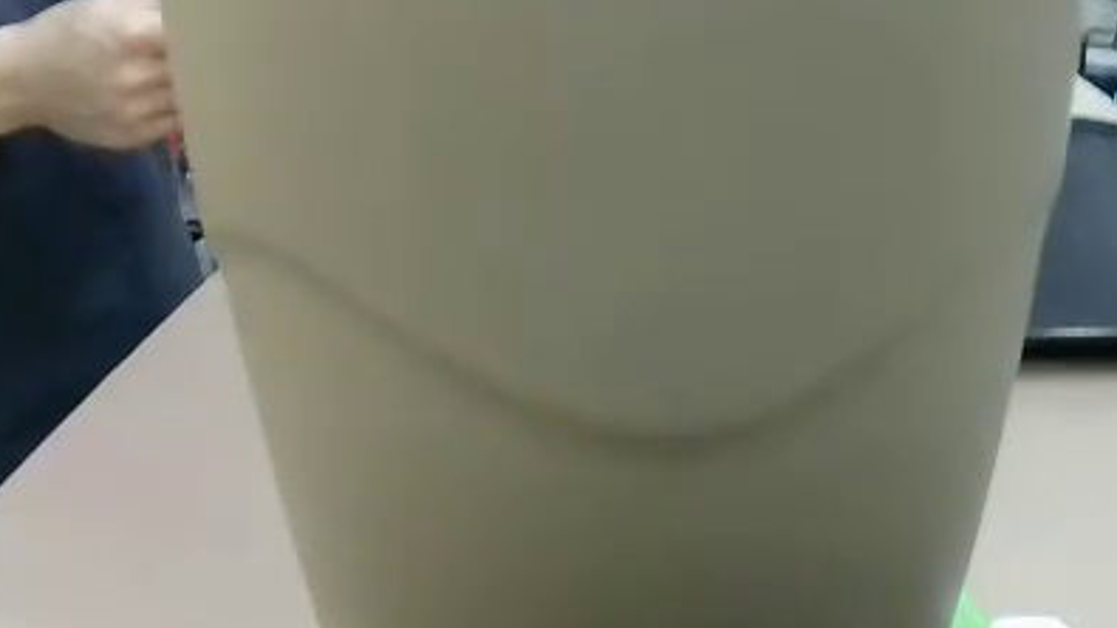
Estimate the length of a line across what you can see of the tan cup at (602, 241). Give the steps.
Actual size ≈ 5.8 cm
Edges: (216, 241), (1036, 241)
Size in pixels = 1036 - 216 = 820 px
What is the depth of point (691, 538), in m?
0.067
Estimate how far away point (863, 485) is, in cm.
6.8
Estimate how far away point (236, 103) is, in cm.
6.2
